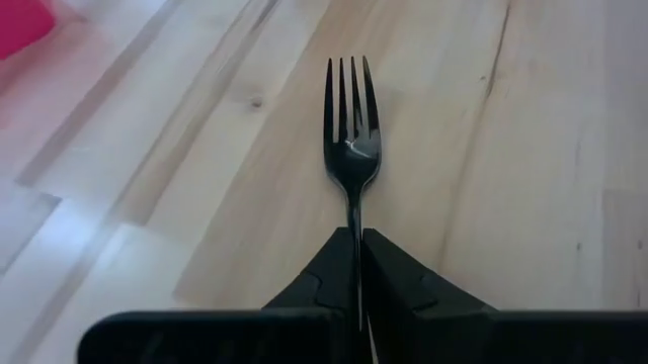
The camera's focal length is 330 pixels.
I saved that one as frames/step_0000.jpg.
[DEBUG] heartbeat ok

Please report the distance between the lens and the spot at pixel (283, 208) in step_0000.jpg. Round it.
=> Approximately 0.13 m.
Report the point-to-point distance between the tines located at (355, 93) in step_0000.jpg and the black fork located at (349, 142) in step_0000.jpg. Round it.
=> approx 0.03 m
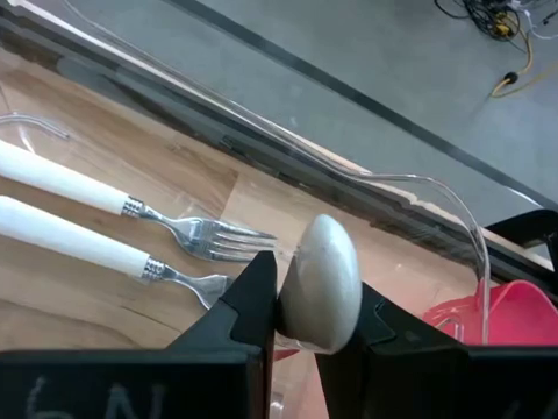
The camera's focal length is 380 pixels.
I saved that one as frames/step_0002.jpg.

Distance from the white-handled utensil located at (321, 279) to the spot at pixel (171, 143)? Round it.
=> Close to 0.19 m.
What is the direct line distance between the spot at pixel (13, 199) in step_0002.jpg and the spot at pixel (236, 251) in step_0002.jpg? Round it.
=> Close to 0.12 m.
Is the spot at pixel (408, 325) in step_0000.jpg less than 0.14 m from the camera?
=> Yes
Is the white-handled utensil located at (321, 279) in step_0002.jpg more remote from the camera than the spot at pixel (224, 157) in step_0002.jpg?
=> No
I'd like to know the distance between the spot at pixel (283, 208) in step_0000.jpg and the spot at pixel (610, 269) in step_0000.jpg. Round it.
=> Close to 0.11 m.
